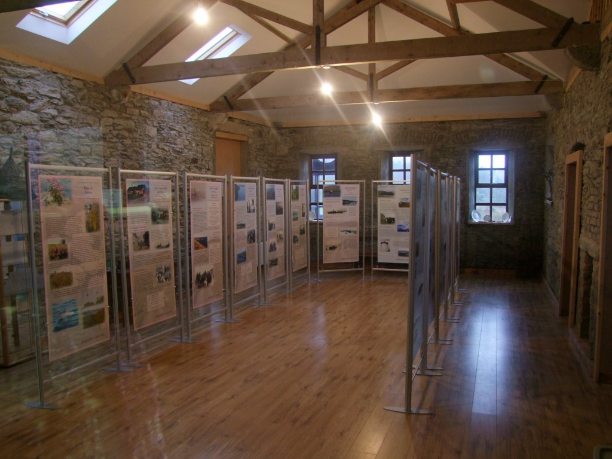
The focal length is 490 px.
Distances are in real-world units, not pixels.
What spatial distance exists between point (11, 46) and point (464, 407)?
18.4 feet

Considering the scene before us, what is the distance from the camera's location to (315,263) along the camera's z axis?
11125mm

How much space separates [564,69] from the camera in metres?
6.64

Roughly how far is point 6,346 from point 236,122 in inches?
237

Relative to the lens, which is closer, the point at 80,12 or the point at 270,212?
the point at 80,12

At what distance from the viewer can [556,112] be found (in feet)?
26.4

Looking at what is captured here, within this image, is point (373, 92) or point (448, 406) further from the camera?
point (373, 92)

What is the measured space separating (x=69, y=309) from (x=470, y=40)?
4.75 m

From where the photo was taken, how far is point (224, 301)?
683 cm

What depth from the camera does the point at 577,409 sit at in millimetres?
3662

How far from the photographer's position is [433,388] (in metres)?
4.07

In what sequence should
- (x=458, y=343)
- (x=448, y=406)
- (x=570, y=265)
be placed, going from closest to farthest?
(x=448, y=406)
(x=458, y=343)
(x=570, y=265)

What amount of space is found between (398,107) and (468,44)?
15.3ft

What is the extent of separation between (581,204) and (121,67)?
19.3 ft

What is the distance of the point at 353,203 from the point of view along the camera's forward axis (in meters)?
9.00

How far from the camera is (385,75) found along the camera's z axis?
26.6 ft

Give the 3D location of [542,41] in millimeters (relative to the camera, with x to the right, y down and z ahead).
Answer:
(2427, -1925, 4977)

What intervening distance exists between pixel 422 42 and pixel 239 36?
310 centimetres

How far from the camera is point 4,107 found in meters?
5.05

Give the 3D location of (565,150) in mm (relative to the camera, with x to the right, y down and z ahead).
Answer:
(3670, -1119, 6867)

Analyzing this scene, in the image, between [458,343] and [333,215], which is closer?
[458,343]

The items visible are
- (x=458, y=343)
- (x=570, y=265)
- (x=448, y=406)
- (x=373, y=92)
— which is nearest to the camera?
(x=448, y=406)

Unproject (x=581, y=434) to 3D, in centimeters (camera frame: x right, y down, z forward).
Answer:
(185, 138, 327)
